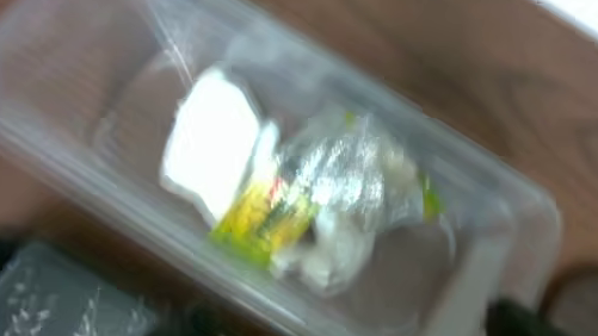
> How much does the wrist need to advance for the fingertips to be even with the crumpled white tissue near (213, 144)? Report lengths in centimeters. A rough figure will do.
19 centimeters
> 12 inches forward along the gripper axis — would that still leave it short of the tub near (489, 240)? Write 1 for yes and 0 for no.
0
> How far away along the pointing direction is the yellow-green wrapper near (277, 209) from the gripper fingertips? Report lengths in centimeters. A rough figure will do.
16 centimeters
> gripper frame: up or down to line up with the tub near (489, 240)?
down
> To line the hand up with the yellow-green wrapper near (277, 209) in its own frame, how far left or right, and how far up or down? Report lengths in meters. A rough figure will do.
0.05 meters to the left; 0.06 meters down
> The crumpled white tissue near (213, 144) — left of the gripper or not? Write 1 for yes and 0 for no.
1
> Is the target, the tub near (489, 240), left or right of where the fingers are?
right
